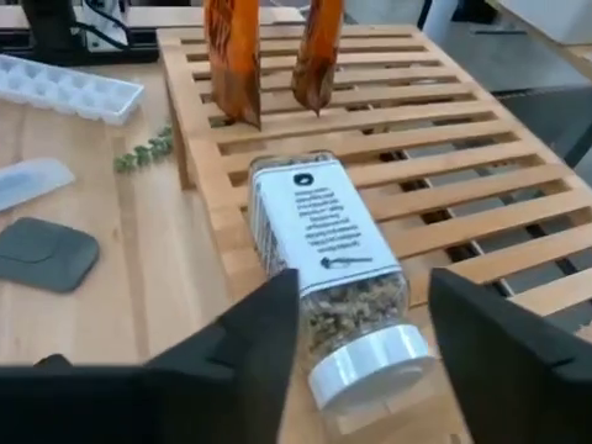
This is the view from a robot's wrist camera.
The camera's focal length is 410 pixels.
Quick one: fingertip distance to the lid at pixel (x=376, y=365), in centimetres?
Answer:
1.9 cm
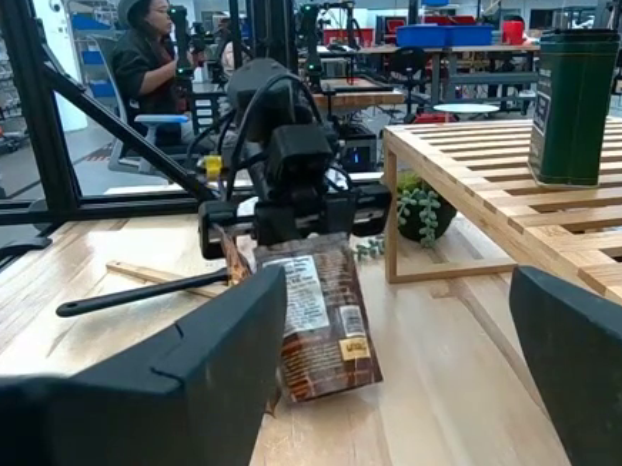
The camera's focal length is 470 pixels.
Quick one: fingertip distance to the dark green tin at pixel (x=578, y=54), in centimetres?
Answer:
18.1 cm
